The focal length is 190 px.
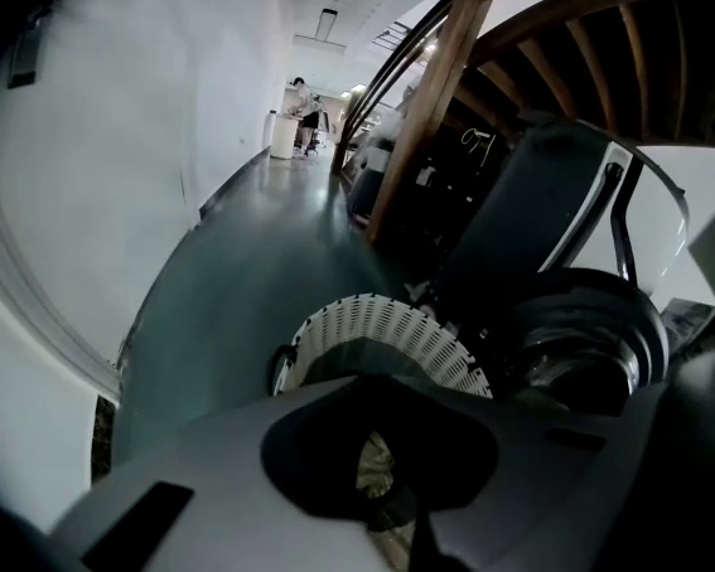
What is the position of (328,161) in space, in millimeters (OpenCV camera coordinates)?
(-600, -2464, 3343)

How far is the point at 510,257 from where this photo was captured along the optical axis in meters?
0.51

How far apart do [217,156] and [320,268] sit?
1218 mm

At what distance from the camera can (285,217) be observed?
1.31m

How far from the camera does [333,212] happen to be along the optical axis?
62.81 inches

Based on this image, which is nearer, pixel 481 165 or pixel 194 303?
pixel 194 303

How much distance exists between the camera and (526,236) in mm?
452

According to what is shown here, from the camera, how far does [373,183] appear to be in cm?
128.9

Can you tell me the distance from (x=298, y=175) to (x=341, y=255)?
1731 mm

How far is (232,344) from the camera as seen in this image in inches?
22.93

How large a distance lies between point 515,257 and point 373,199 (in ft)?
3.59

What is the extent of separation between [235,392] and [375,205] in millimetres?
1257

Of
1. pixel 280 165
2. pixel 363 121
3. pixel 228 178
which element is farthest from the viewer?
pixel 280 165

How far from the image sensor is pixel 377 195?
121.2 centimetres

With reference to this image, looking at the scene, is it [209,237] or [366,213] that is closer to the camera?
[209,237]

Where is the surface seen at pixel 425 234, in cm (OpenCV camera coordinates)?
(58.5, -44.3, 153.8)

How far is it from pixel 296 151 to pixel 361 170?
2.84 m

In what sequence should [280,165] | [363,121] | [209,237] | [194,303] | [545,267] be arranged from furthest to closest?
[280,165] → [363,121] → [209,237] → [194,303] → [545,267]

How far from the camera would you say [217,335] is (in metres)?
0.58

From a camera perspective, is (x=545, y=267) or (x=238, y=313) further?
(x=238, y=313)

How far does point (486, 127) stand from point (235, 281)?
1943 millimetres

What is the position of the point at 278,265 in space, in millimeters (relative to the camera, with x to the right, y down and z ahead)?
(-409, -106, 935)

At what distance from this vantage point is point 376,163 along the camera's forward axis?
3.976ft
